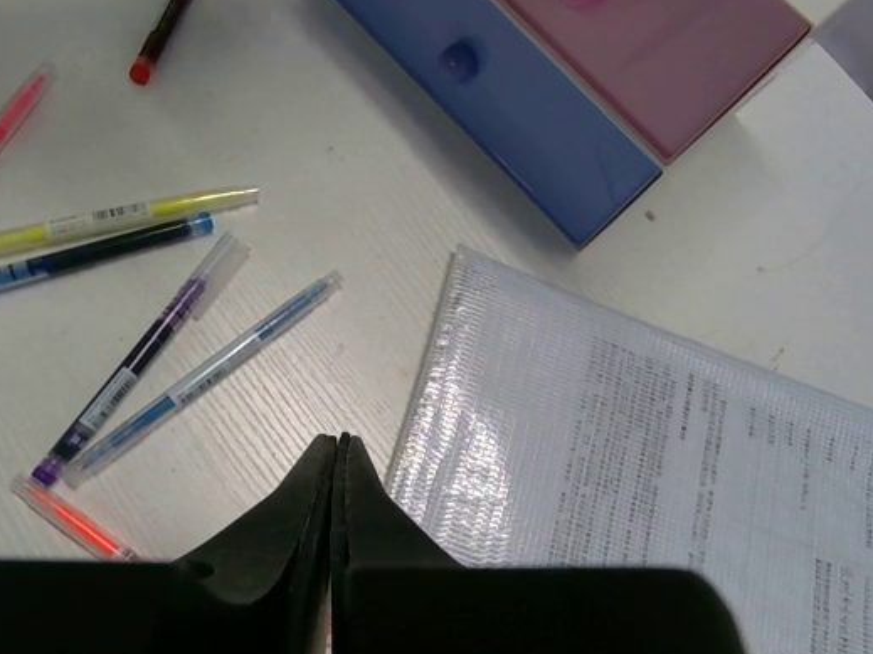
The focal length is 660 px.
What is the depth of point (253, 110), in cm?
34.9
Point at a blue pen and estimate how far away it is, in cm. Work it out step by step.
Pixel: (291, 311)
Opposite edges: (66, 480), (339, 277)
Apparent size = sqrt((339 - 66)^2 + (480 - 277)^2) = 340 px
Actual size ≈ 15.3 cm
Distance from the camera = focal length * actual size / apparent size = 660 * 15.3 / 340 = 29.7 cm
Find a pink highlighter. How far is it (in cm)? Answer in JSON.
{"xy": [7, 121], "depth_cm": 31.5}
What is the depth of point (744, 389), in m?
0.352
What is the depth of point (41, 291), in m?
0.298
